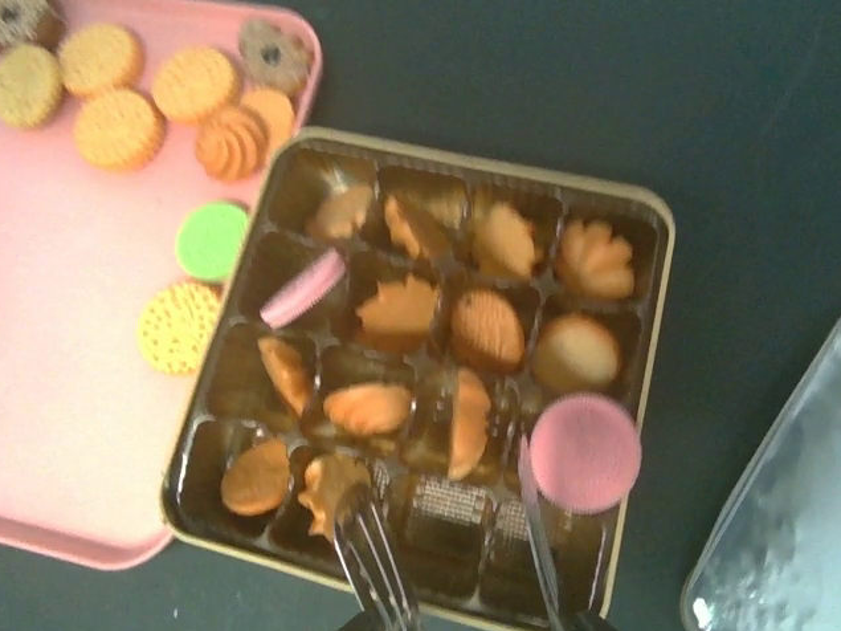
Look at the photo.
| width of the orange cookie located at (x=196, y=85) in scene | 1.8 in |
